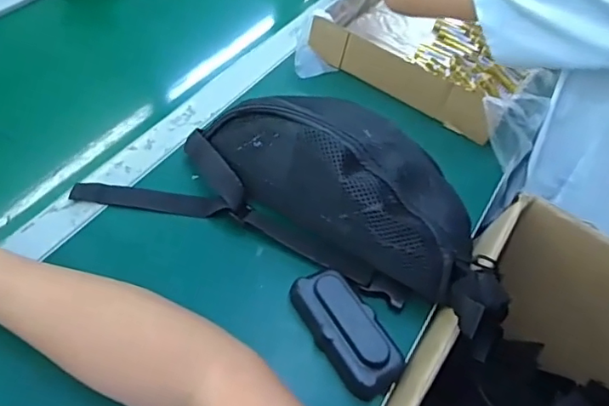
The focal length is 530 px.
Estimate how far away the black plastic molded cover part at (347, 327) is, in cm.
43.3
